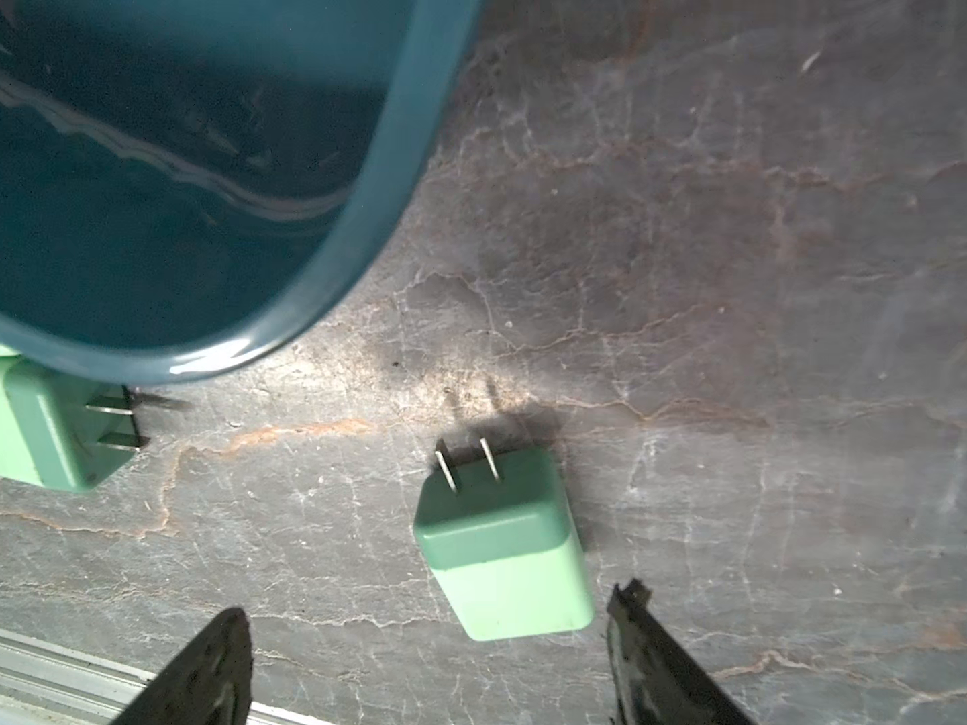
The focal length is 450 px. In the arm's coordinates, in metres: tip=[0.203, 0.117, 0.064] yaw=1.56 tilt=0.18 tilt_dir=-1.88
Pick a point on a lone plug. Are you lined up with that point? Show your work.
Lone plug: pixel (506, 551)
Spot straight below the gripper: (447, 542)
Offset right in the image ~ 0.016 m
Offset up in the image ~ -0.001 m
Image right, in the arm's axes = (cos(yaw), sin(yaw)) = (cos(1.56), sin(1.56)) = (0.011, 1.000)
Image up, in the arm's axes = (-sin(yaw), cos(yaw)) = (-1.000, 0.011)
Move = offset right * image right + offset up * image up = 0.016 * (0.011, 1.000) + (-0.001) * (-1.000, 0.011) = (0.001, 0.016) m
New position = tip + move = (0.203, 0.117) + (0.001, 0.016) = (0.204, 0.133) m
Distance to move = sqrt(0.001**2 + 0.016**2) = 0.016 m
Lined up (within 0.02 m)? 0.016 < 0.02, so yes
